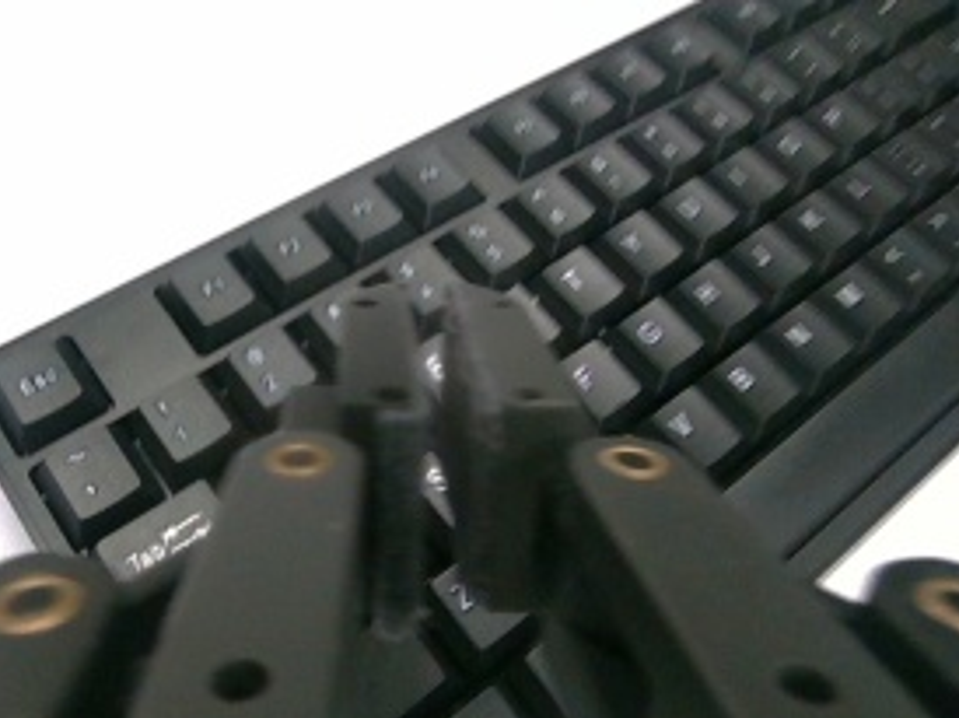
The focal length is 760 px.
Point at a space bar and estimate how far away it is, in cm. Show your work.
Position in the image: (869, 425)
Opposite edges: (844, 392), (897, 453)
Apparent size = sqrt((897 - 844)**2 + (453 - 392)**2) = 81 px
Real size ~ 1.6 cm
Distance = focal length * real size / apparent size = 760 * 1.6 / 81 = 15.0 cm
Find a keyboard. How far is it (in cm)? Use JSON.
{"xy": [782, 208], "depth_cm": 18.3}
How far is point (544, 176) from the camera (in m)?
0.173
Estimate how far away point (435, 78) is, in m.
0.218
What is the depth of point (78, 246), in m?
0.179
